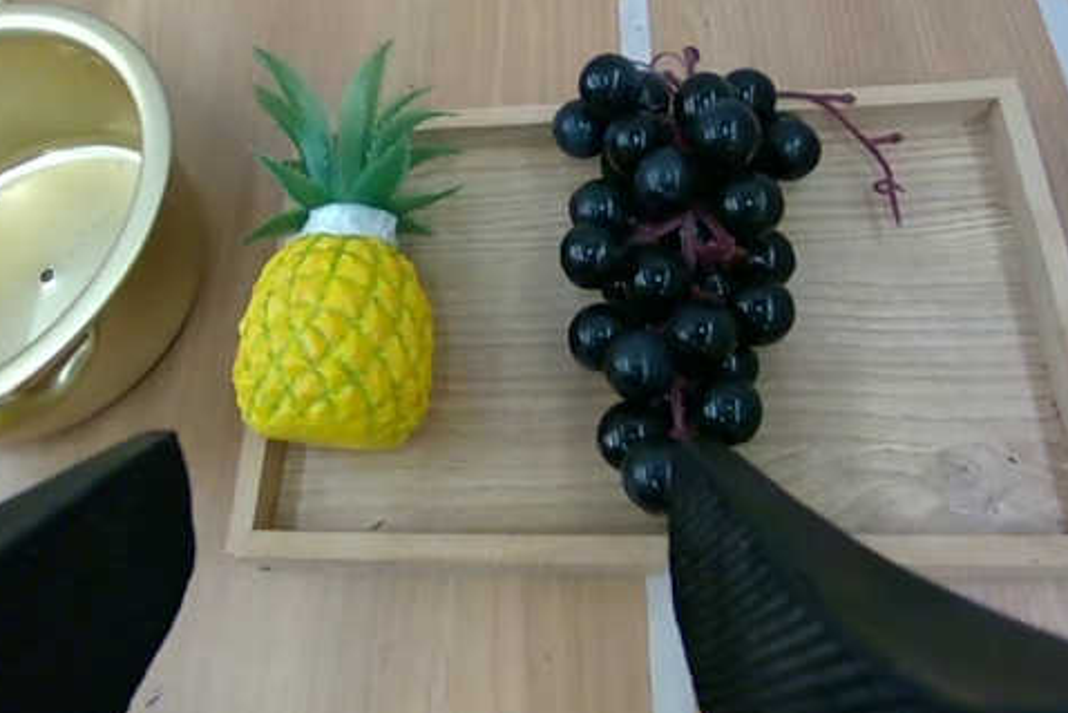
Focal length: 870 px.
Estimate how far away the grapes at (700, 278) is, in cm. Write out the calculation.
True span ≈ 7.2 cm
Edges: (572, 285), (793, 273)
Span in the image = √((793 − 572)² + (285 − 273)²) = 221 px
Depth = focal length × true span / span in the image = 870 × 7.2 / 221 = 28.3 cm
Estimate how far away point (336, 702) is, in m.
0.261
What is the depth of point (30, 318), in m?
0.336
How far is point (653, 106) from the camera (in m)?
0.286
